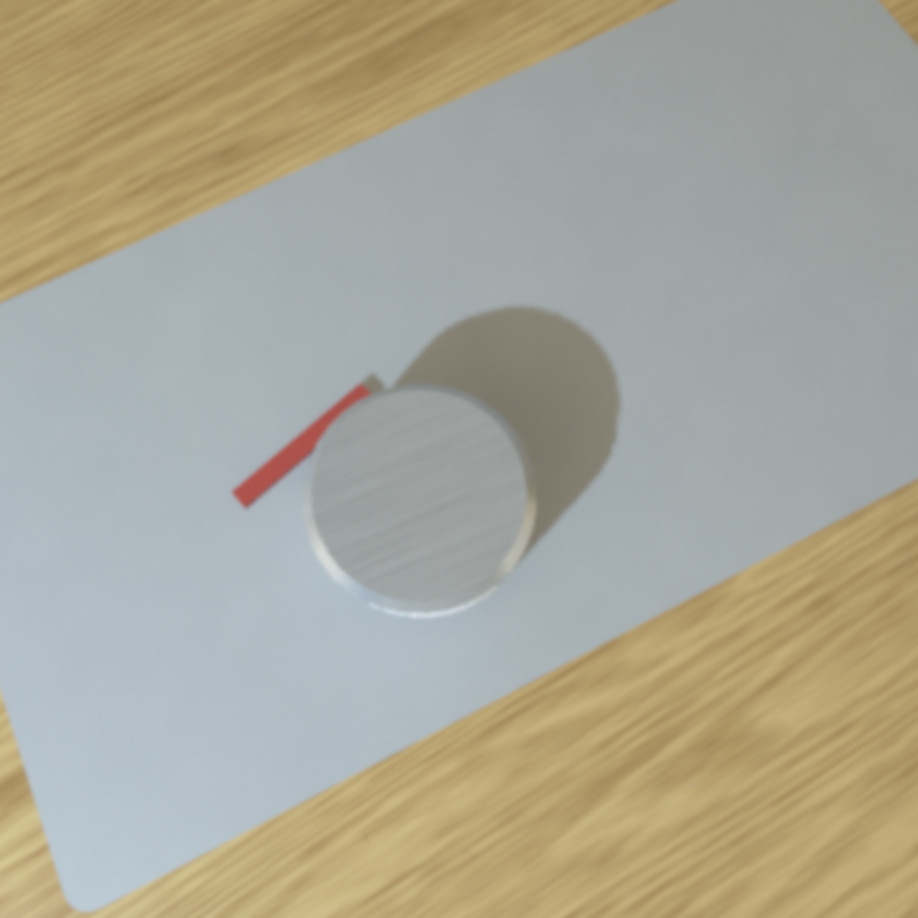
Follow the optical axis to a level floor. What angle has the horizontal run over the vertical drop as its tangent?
approximately 14 degrees
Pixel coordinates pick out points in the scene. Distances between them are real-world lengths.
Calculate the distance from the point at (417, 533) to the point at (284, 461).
approximately 7.2 cm
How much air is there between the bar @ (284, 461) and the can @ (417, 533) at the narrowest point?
approximately 0.6 cm
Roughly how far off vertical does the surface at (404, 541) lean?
approximately 90 degrees
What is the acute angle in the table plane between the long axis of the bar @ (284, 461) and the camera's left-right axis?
approximately 43 degrees
